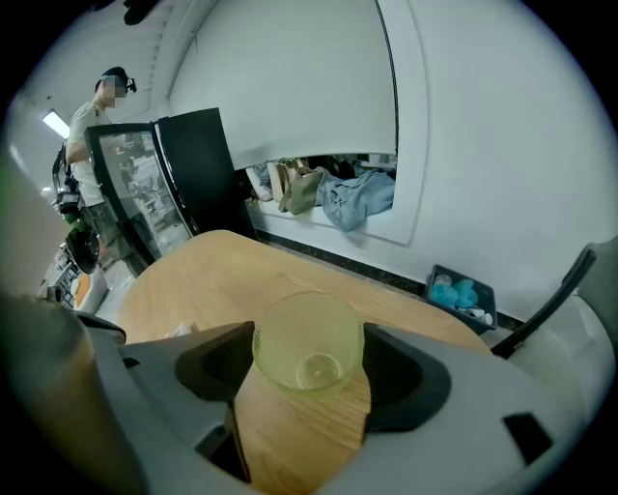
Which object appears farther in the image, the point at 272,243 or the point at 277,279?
the point at 272,243

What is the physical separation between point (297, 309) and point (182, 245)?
2.115ft

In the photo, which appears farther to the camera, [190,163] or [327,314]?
[190,163]

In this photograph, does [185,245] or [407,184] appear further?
[185,245]

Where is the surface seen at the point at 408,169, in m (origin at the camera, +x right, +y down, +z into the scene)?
(0.328, -0.269, 0.404)

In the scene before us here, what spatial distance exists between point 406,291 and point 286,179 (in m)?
0.91

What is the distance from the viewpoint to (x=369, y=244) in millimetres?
684

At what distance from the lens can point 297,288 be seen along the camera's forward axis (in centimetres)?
26.2

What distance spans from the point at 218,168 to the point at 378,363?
1021mm

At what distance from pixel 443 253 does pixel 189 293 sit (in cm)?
84.2

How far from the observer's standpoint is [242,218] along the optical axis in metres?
0.94

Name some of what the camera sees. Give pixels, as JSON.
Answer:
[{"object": "cup", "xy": [309, 354]}]

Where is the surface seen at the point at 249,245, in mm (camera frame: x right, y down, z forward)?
(-179, -12, 404)

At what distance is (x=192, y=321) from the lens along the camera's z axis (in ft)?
0.71

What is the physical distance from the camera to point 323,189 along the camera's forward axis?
706mm

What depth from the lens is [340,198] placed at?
65.6 cm

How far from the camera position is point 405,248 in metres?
0.58

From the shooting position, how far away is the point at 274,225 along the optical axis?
3.533 ft
